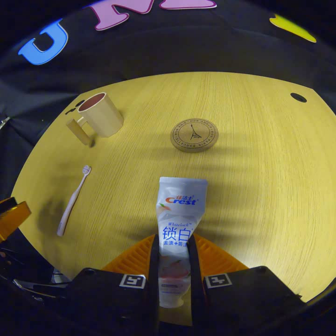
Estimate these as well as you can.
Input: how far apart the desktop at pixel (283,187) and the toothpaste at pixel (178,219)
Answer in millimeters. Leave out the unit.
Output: 185
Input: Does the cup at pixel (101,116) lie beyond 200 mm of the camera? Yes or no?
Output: yes
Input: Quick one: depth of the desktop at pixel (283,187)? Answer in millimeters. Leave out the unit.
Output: 185
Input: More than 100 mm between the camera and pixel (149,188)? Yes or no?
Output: yes
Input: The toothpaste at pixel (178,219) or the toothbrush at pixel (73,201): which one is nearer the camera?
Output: toothpaste
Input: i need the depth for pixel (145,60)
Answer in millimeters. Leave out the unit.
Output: 417
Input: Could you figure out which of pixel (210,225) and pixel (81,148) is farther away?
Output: pixel (81,148)
